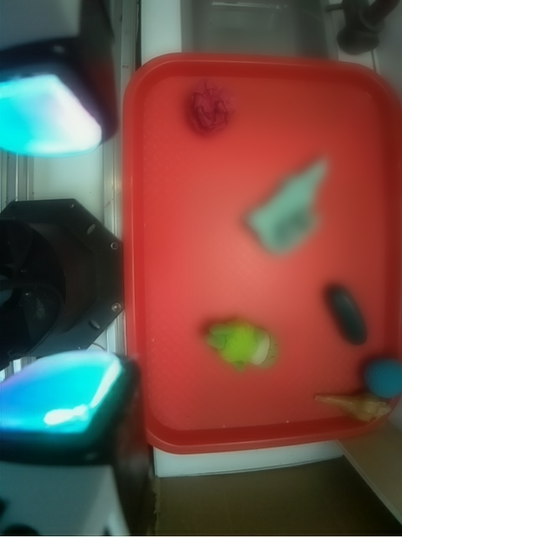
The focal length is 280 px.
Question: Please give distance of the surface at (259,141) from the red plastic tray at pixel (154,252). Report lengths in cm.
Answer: 15.7

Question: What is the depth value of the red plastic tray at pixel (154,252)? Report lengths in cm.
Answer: 27.8

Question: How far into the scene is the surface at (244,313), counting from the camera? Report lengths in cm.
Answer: 28.5

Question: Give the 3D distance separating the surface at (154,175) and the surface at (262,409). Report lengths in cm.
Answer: 27.0

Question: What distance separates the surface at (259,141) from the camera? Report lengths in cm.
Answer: 28.2

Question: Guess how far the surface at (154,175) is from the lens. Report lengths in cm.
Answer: 27.6

